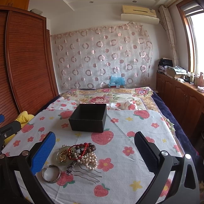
Give the depth of the spot at (x=121, y=140) relative to the camera.
0.30 m
At what distance from the camera does the spot at (x=110, y=71) appear?
2.13 m
Can you tell how far the metal hair comb at (x=69, y=170) is from the camera?
0.19 m
